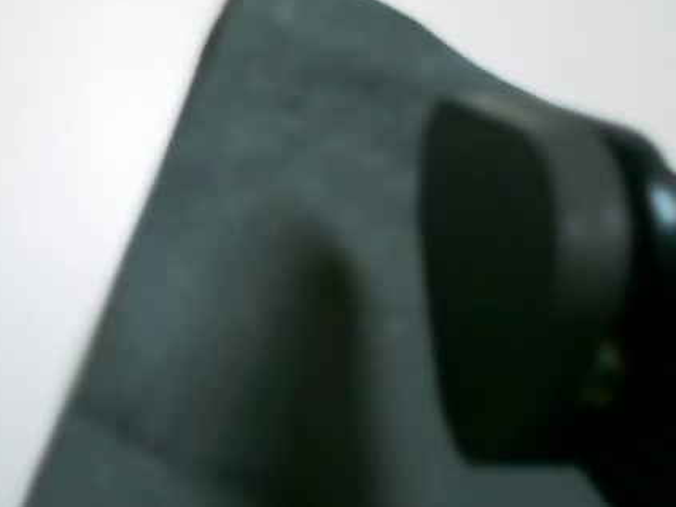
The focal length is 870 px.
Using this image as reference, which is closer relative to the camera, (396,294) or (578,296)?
(578,296)

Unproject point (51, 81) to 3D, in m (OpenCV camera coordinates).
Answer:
(-0.046, -0.028, 0.133)

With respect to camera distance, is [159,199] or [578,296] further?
[159,199]

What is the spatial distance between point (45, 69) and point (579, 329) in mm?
94

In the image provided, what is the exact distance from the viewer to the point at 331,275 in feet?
0.463

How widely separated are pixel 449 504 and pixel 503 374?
6.2 cm

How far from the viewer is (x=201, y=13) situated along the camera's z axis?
144 mm

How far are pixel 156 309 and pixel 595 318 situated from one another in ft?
0.238

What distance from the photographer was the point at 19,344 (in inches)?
4.86

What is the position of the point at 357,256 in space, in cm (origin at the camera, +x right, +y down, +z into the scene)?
(0.2, 0.0, 14.3)

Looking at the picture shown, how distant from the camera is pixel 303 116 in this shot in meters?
0.145

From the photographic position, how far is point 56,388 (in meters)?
0.124

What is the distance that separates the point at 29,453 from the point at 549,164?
0.085m

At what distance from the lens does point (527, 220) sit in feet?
0.260

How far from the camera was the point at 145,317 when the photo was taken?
129mm

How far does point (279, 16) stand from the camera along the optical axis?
0.475ft
